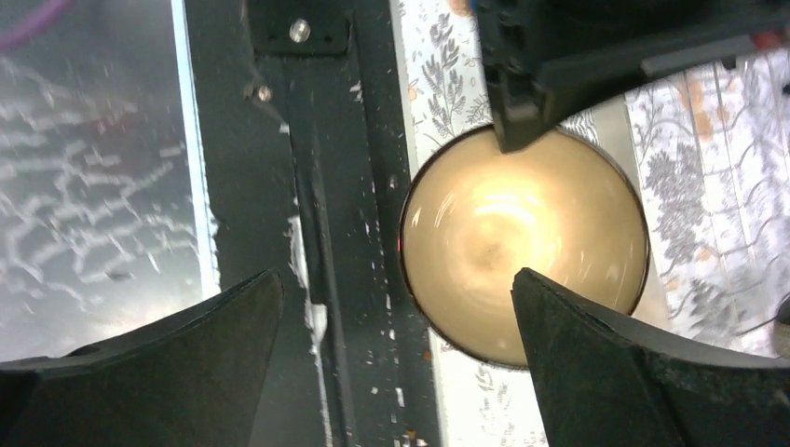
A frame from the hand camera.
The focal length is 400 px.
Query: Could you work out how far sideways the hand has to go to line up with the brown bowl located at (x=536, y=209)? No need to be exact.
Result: right: 8 cm
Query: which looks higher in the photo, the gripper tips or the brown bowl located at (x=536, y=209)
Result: the brown bowl located at (x=536, y=209)
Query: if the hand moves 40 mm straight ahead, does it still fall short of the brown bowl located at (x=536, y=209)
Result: yes
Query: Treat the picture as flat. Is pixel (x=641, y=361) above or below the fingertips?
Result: below
